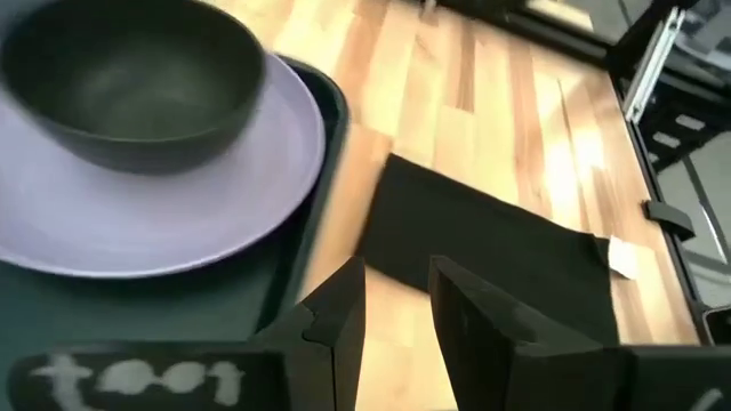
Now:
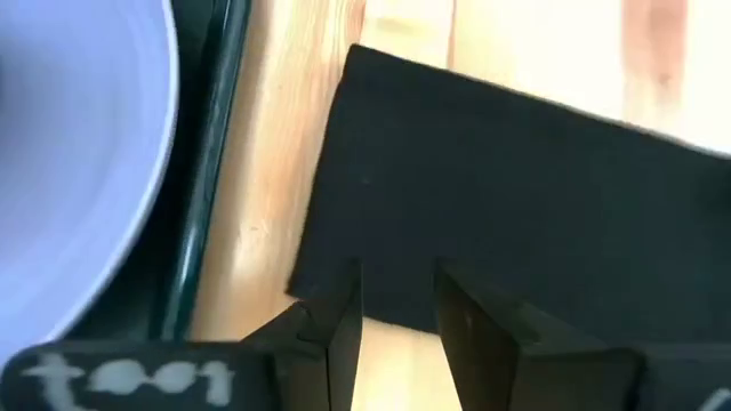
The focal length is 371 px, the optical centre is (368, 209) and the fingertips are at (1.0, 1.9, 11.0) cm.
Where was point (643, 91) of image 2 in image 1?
[529, 198]
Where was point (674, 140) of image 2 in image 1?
[550, 220]
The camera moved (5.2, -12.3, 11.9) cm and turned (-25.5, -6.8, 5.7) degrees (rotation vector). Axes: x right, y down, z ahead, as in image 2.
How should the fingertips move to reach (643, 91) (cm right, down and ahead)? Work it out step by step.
Match in image 1: (529, 198)
Lens distortion: small
With the camera's turn undone = (529, 198) rotated by (25.5, 6.8, -5.7) degrees = (601, -12)
Disparity in y = -12 − 91 = -103 px
Pixels from centre = -12 − 209 = -221 px
Depth = (focal length × move down − pixels from centre × move ahead) / disparity = (371 × (-12.3) − (-221) × 11.9) / (-103) = (-4563.3 − (-2629.9)) / (-103) = -1933.4 / (-103) = 18.8 cm
Right of the camera ≈ 14.2 cm
Down from the camera ≈ -6.0 cm
Offset = (right, down, depth) − fingertips = (14.2, -6.0, 18.8) − (1.0, 1.9, 11.0) = (13.2, -7.9, 7.8) cm
Would closing now pinch that exact spot? no
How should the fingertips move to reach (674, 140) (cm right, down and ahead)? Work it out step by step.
Match in image 1: (550, 220)
Lens distortion: small
With the camera's turn undone = (550, 220) rotated by (25.5, 6.8, -5.7) degrees = (624, 14)
Disparity in y = 14 − 140 = -126 px
Pixels from centre = 14 − 209 = -195 px
Depth = (focal length × move down − pixels from centre × move ahead) / disparity = (371 × (-12.3) − (-195) × 11.9) / (-126) = (-4563.3 − (-2320.5)) / (-126) = -2242.8 / (-126) = 17.8 cm
Right of the camera ≈ 14.9 cm
Down from the camera ≈ -3.3 cm
Offset = (right, down, depth) − fingertips = (14.9, -3.3, 17.8) − (1.0, 1.9, 11.0) = (13.9, -5.2, 6.8) cm
Would closing now pinch that exact spot? no
